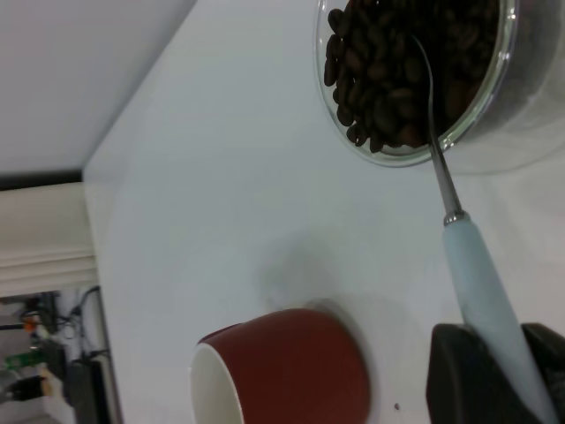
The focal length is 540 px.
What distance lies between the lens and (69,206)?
0.898 meters

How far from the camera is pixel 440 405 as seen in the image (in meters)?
0.116

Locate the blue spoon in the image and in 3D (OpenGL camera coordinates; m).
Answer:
[480, 291], at (0.047, -0.017, -0.124)

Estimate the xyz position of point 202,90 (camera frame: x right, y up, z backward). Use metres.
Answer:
(-0.067, 0.114, -0.482)

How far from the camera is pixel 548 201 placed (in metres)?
0.219

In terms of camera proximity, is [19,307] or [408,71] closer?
[408,71]

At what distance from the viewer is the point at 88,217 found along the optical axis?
2.985 ft

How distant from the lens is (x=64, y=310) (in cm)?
161.9

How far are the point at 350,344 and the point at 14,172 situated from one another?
72.2cm

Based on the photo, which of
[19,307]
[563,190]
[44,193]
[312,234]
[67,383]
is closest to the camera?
[563,190]

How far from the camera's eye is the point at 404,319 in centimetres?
29.7

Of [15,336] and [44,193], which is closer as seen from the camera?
[44,193]

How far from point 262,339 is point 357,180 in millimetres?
108

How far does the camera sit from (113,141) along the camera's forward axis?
2.428 ft

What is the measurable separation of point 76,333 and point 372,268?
1.374 meters

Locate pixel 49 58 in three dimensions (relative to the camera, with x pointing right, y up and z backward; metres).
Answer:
(-0.226, 0.158, -0.538)

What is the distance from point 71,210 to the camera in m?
0.898

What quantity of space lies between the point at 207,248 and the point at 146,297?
223 millimetres
